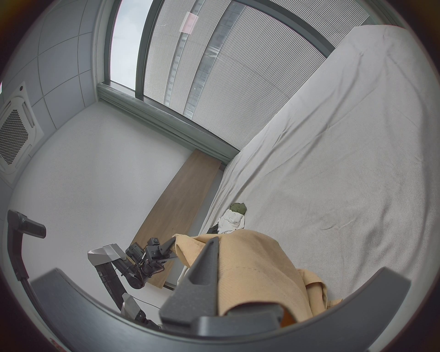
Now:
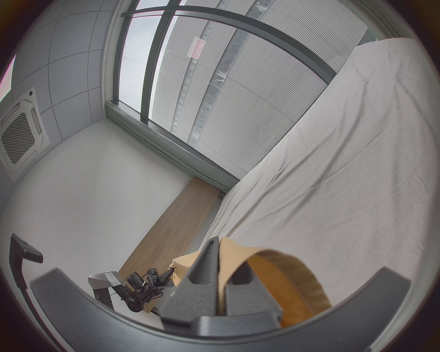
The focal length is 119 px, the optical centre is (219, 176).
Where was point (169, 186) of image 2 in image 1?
[170, 160]
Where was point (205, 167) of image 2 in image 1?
[206, 139]
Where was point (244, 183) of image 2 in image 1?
[246, 151]
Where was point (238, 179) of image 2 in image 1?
[239, 150]
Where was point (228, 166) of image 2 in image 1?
[228, 136]
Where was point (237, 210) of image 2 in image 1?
[243, 173]
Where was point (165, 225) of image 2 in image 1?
[170, 197]
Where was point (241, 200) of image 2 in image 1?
[246, 164]
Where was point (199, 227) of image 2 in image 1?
[204, 197]
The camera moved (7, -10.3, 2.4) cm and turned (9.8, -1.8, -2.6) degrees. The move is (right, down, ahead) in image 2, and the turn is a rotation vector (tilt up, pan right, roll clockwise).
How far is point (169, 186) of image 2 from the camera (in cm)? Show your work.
Same point in image 1: (170, 160)
Lens distortion: small
Corrected for the turn = (170, 160) rotated by (-9.8, 1.8, 2.6) degrees = (175, 178)
Disparity in y = 178 - 186 = -8 px, too small to triangulate
Depth: about 137.8 cm
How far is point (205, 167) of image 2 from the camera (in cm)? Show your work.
Same point in image 1: (206, 139)
Lens distortion: small
Corrected for the turn = (206, 139) rotated by (-9.8, 1.8, 2.6) degrees = (211, 160)
Disparity in y = 160 - 167 = -7 px, too small to triangulate
Depth: about 138.4 cm
